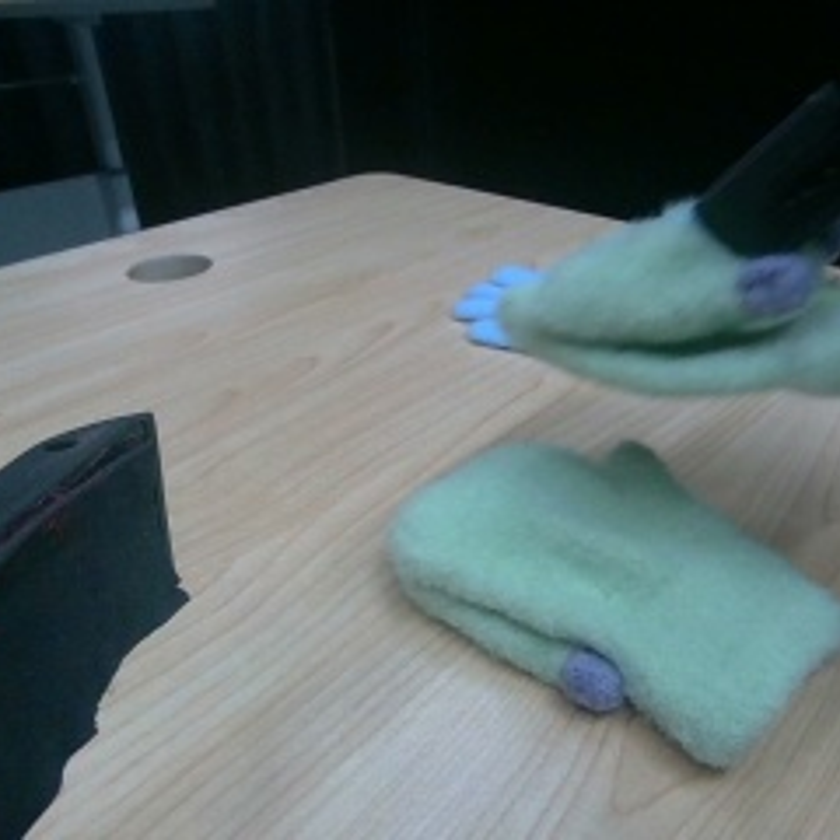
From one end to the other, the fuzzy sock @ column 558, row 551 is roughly 10.7 cm.
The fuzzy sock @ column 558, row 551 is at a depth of 20.3 cm.
